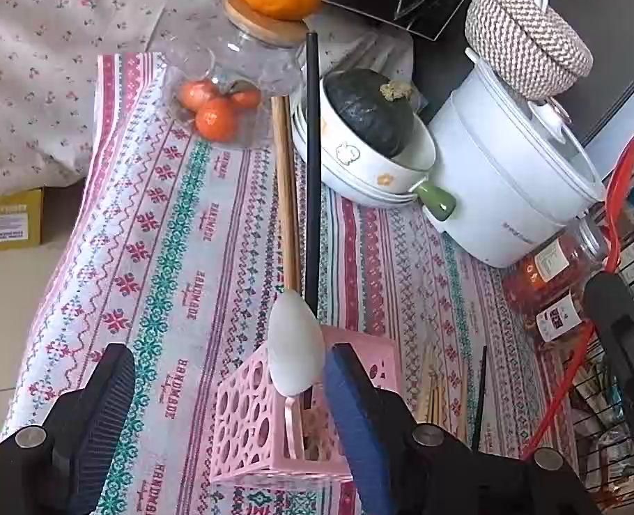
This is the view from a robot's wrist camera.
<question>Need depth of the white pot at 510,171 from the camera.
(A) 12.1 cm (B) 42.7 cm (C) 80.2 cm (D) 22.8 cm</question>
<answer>B</answer>
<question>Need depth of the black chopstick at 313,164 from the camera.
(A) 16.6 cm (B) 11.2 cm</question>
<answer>A</answer>
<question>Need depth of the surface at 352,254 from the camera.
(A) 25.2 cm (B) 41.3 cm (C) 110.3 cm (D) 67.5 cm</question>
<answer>B</answer>
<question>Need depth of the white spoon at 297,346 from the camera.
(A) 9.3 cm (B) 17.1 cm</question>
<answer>B</answer>
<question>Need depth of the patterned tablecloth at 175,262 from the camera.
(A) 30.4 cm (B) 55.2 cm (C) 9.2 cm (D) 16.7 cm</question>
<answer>A</answer>
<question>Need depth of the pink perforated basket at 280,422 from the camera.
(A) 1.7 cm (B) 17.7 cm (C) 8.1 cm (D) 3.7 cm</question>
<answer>B</answer>
